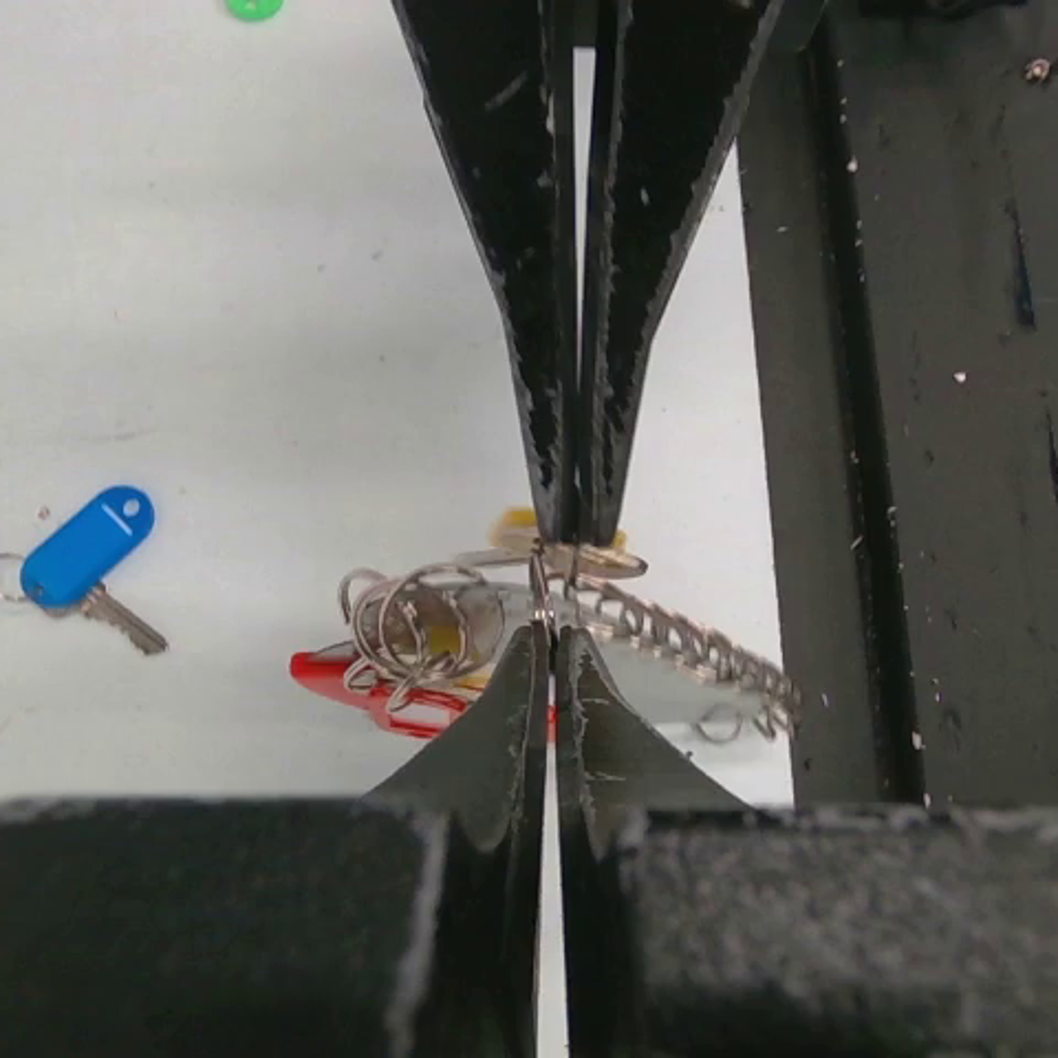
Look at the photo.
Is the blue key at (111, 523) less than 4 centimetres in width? yep
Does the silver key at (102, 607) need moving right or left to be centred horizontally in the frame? right
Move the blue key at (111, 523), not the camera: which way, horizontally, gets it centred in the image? right
